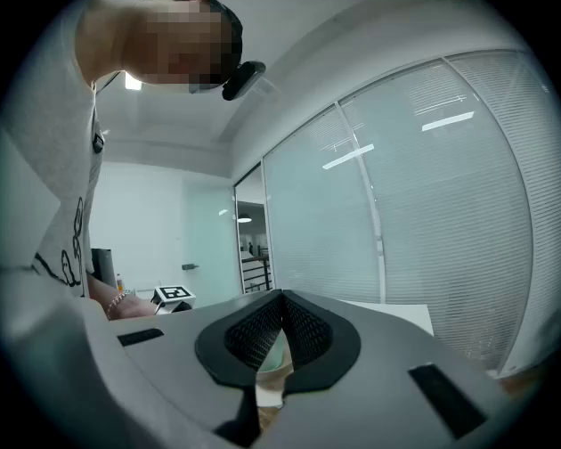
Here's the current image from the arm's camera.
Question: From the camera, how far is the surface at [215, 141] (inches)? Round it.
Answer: 86 inches

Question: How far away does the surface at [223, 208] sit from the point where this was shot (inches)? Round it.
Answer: 85 inches

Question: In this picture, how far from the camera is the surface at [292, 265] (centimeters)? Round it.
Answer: 132 centimeters

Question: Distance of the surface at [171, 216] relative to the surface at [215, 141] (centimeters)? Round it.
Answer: 162 centimeters

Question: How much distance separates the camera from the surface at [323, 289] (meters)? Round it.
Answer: 1.06 meters

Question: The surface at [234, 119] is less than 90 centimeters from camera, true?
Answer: no

